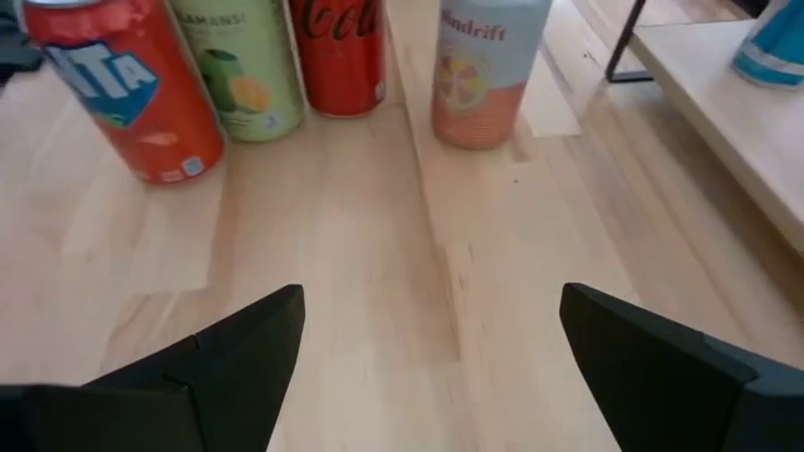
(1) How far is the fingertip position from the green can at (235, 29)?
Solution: About 21.0 cm
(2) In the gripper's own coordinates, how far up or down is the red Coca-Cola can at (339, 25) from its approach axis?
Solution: Up by 8.6 cm
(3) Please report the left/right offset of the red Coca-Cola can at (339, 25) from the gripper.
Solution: Left by 4.9 cm
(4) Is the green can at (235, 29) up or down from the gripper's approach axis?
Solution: Up
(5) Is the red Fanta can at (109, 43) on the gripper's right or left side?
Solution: Left
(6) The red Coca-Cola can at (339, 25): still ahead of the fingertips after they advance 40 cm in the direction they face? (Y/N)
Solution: N
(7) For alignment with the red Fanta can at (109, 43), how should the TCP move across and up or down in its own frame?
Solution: Left by 15.2 cm, then up by 7.2 cm
